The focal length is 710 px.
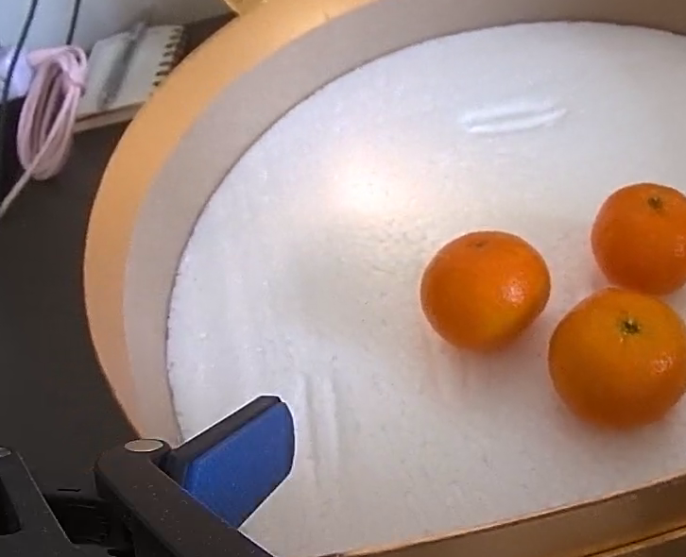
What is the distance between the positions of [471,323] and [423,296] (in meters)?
0.02

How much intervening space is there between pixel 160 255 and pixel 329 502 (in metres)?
0.14

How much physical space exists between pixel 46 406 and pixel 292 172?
0.554 feet

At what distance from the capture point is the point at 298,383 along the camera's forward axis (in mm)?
271

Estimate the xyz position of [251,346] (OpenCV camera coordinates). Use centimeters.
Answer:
(-3.8, 2.7, 28.8)

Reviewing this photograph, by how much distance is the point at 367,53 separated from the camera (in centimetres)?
39.3

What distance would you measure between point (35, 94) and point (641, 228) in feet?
1.33

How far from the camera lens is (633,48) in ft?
1.18

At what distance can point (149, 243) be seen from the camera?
0.987 ft

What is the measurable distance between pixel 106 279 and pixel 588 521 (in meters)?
0.18

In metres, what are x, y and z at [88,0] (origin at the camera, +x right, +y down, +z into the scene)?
(-0.218, -0.217, 0.516)

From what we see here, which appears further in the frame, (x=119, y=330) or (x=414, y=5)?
(x=414, y=5)

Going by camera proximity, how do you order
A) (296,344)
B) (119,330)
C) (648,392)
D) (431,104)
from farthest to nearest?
1. (431,104)
2. (296,344)
3. (119,330)
4. (648,392)

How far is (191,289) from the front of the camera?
12.48 inches

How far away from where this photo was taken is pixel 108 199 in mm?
267

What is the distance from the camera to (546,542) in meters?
0.16

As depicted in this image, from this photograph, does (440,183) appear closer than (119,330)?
No

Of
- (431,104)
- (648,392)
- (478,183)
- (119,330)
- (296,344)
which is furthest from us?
(431,104)

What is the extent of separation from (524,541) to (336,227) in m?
0.19

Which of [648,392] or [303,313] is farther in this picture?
[303,313]

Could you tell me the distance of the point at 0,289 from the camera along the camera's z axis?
0.38 meters

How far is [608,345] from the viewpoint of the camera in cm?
20.6

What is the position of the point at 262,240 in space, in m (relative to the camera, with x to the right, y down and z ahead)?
(-0.038, -0.017, 0.327)
